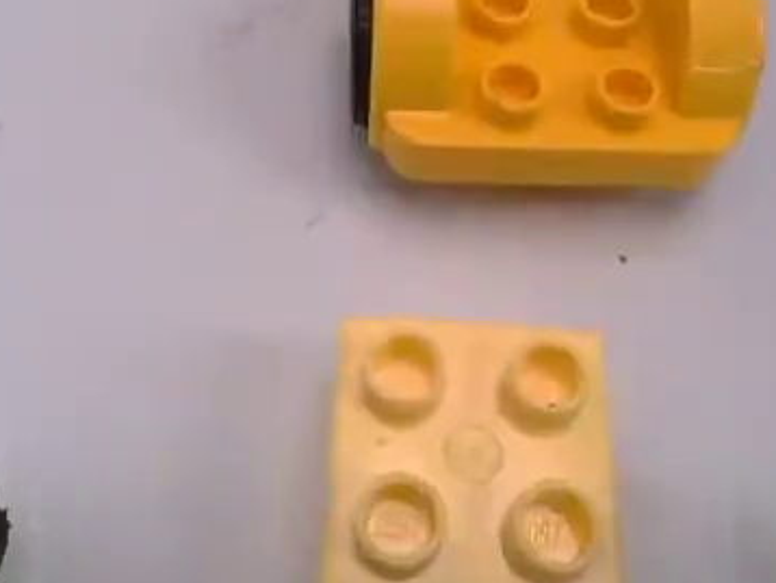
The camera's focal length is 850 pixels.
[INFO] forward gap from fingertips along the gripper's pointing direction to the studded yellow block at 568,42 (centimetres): 5.4
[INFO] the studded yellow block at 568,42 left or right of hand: right
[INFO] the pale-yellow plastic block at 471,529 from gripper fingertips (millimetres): 9
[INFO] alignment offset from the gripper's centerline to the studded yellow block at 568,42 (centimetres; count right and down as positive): (2.4, -3.5)
